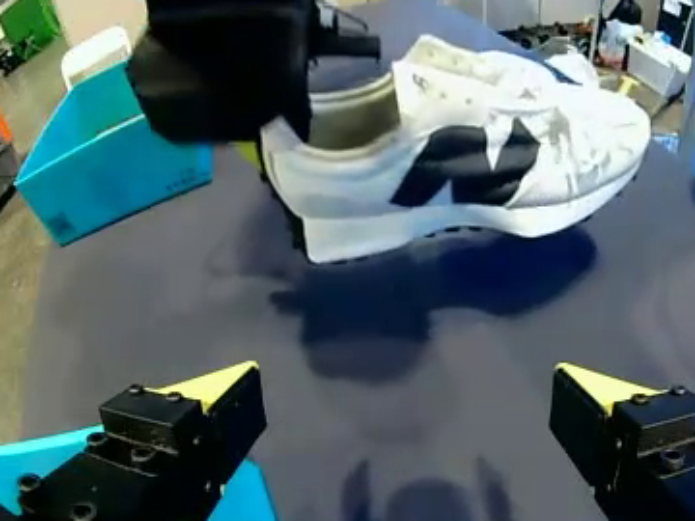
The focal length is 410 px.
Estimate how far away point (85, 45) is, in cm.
161.8
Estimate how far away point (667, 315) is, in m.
0.348
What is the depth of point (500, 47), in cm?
79.4
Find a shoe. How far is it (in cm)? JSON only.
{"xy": [475, 139], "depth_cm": 24.1}
